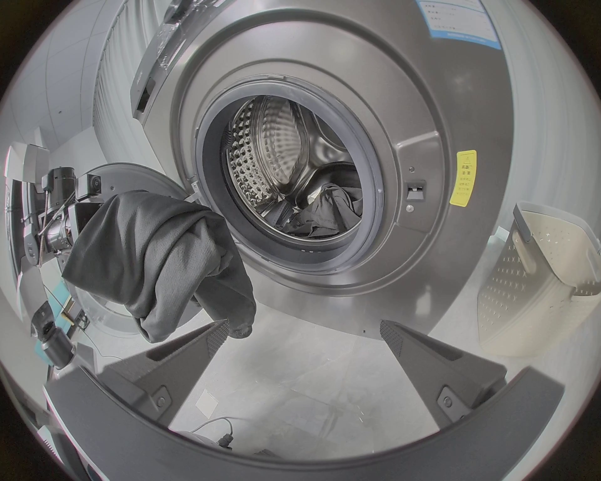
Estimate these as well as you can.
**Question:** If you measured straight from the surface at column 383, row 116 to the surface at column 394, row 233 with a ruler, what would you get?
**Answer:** 128mm

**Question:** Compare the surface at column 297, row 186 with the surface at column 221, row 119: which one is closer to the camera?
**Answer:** The surface at column 221, row 119

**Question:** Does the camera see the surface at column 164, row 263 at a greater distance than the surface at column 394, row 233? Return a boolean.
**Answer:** False

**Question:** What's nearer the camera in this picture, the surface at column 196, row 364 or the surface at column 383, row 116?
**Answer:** The surface at column 196, row 364

